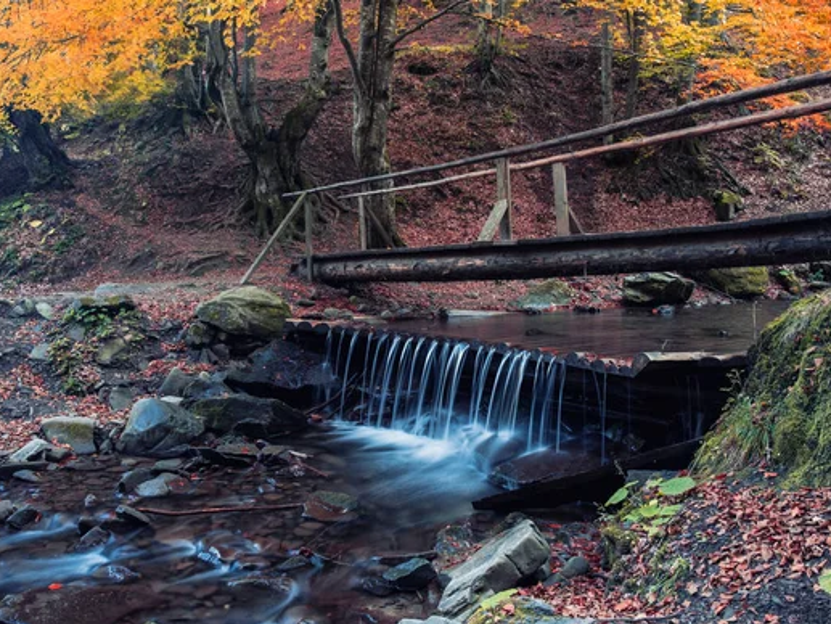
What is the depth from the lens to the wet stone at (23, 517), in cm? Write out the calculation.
Opposite edges: (7, 526), (38, 510)
True size parallel to the image plane ≈ 29.7 cm
Apparent size = √((38 − 7)² + (526 − 510)²) = 35 px
Focal length ≈ 710 px
Depth = focal length × true size / apparent size = 710 × 29.7 / 35 = 602.5 cm
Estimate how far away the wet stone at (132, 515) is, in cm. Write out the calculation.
Opposite edges: (115, 509), (151, 524)
True size parallel to the image plane ≈ 33.2 cm
Apparent size = √((151 − 115)² + (524 − 509)²) = 39 px
Depth = focal length × true size / apparent size = 710 × 33.2 / 39 = 604.4 cm
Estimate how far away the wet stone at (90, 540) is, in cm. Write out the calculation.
Opposite edges: (74, 549), (108, 532)
True size parallel to the image plane ≈ 30.9 cm
Apparent size = √((108 − 74)² + (549 − 532)²) = 38 px
Depth = focal length × true size / apparent size = 710 × 30.9 / 38 = 577.3 cm
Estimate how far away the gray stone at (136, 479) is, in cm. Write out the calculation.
Opposite edges: (118, 490), (150, 468)
True size parallel to the image plane ≈ 38.4 cm
Apparent size = √((150 − 118)² + (490 − 468)²) = 39 px
Depth = focal length × true size / apparent size = 710 × 38.4 / 39 = 699.1 cm
